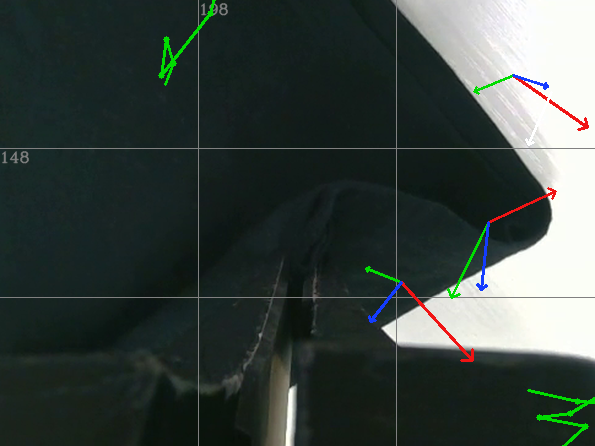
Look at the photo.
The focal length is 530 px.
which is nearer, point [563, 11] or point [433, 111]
point [563, 11]
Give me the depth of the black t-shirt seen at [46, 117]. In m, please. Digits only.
0.239
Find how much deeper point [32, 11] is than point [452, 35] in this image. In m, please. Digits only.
0.042
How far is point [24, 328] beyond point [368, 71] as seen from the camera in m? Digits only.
0.150
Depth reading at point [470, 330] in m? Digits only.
0.234
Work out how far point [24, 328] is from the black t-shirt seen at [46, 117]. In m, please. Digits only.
0.158
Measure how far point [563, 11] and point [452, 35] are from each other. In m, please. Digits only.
0.034
